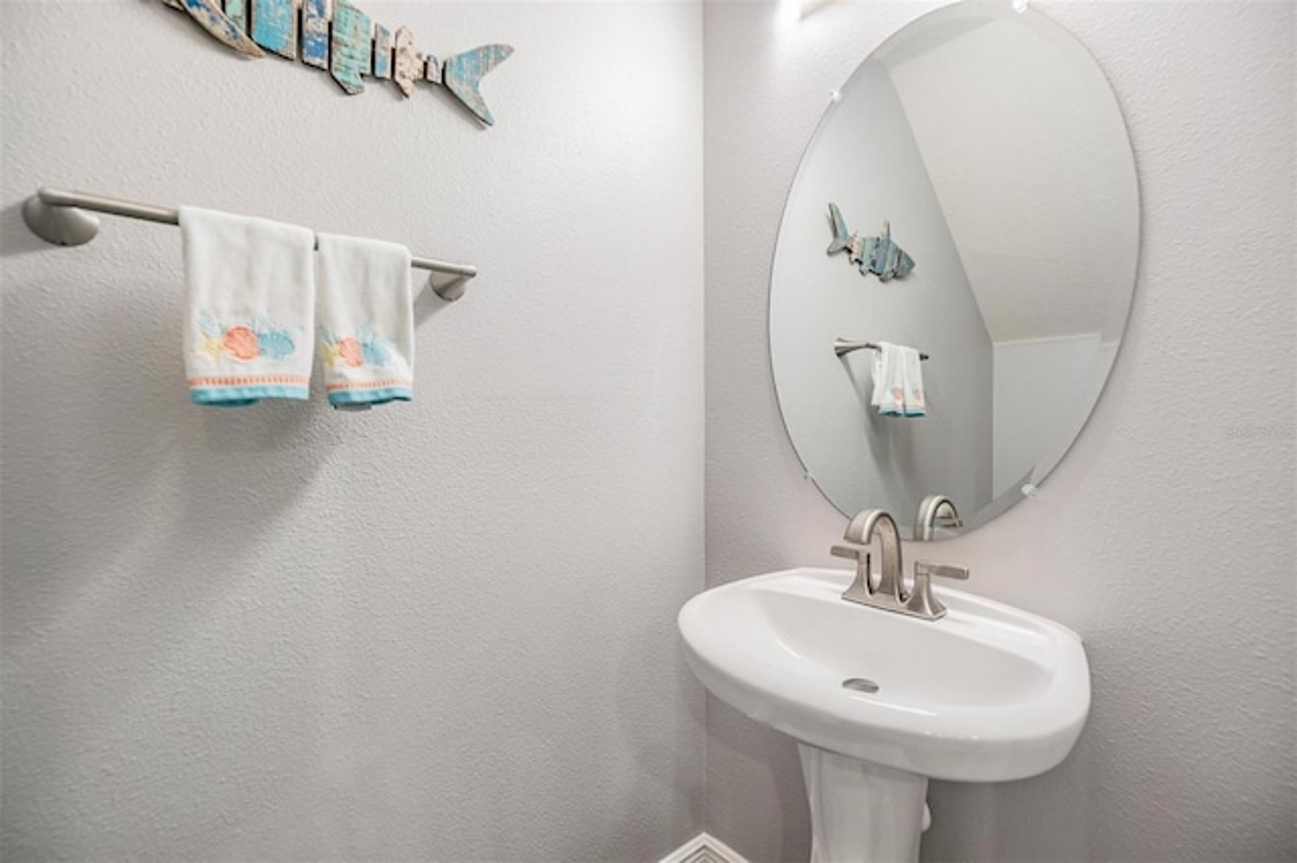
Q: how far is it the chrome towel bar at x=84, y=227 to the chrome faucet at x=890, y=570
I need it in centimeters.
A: Around 107.3 centimeters.
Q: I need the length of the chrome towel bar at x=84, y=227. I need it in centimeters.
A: Around 47.6 centimeters, longest side.
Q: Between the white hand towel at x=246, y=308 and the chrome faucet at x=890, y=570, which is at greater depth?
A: I think the chrome faucet.
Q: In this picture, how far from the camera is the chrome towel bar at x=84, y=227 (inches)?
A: About 31.4 inches from the camera.
